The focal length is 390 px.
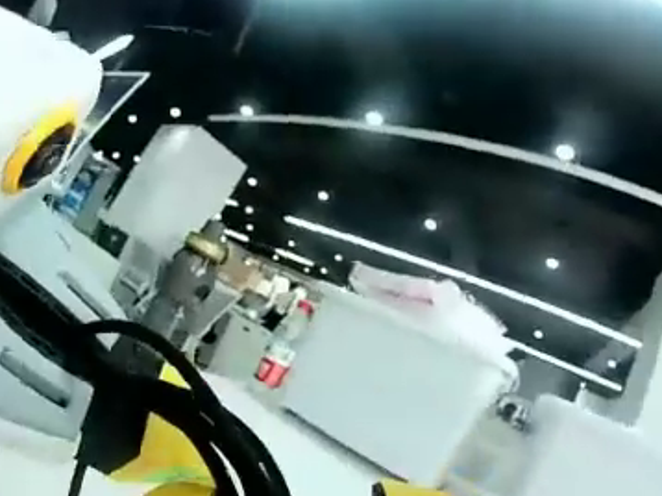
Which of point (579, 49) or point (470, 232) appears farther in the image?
point (470, 232)

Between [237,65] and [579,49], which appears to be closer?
[579,49]

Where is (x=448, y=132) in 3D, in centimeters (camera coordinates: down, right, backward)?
(-95.0, 95.0, -298.9)

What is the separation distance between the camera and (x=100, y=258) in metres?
1.693

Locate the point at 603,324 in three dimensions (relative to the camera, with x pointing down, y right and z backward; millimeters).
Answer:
(835, 3404, -3937)

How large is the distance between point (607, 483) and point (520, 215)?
3385 mm

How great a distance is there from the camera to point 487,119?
2.659 metres

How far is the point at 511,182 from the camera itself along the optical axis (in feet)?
10.191

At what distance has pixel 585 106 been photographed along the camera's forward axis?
2.005 metres

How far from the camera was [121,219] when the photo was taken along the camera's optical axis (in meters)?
4.271

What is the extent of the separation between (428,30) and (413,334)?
230.4cm

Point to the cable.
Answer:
(250,478)

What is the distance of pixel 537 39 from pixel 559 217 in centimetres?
177.4

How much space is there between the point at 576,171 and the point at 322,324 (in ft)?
7.973

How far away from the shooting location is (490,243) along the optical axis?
4.050m

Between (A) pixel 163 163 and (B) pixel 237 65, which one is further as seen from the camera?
(A) pixel 163 163

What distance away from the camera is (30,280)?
3.96 inches

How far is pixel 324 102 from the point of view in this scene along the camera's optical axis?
3491mm
